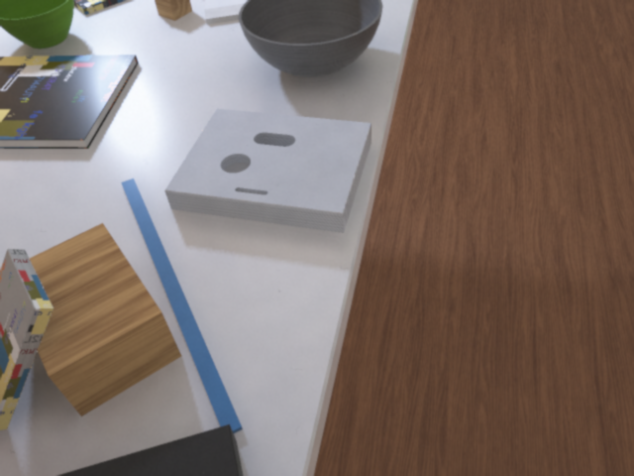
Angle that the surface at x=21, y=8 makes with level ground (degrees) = 66
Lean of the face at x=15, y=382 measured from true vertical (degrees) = 0
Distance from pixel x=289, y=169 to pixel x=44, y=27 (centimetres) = 39.3
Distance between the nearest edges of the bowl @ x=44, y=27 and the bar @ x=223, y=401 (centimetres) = 28.4
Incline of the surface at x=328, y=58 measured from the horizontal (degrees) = 68
